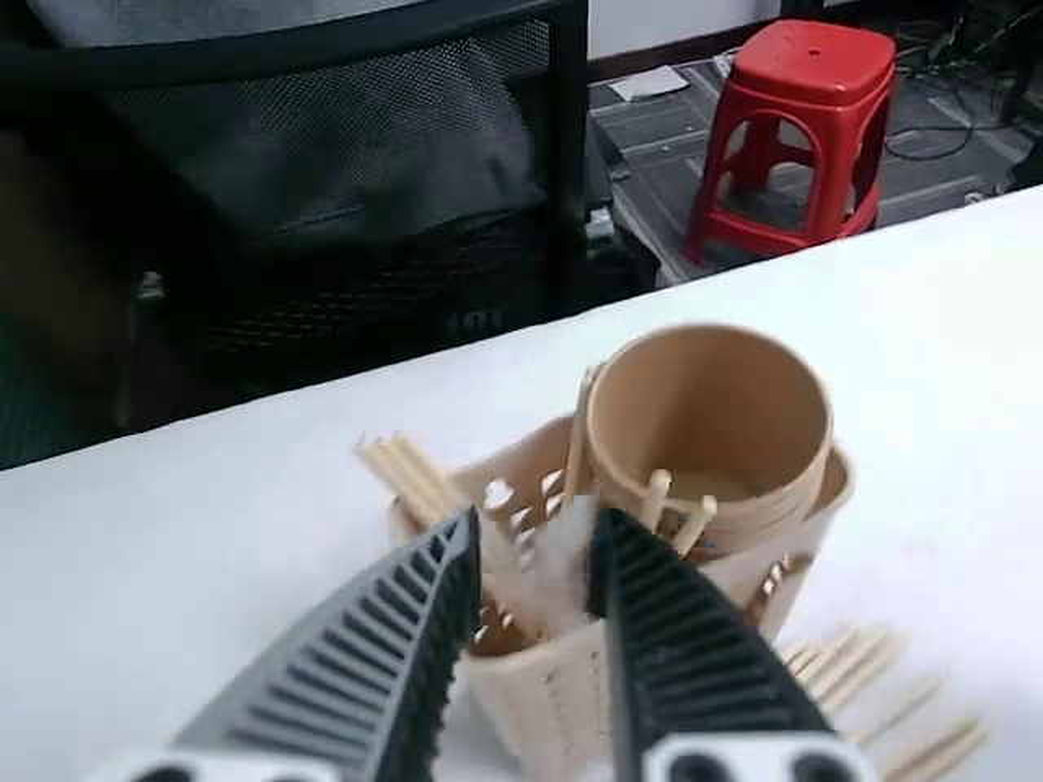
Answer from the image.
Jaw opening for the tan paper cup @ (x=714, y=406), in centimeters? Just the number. 7.3
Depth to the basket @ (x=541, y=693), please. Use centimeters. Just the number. 25.0
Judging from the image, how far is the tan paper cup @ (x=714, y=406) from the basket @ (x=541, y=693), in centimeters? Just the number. 11.6
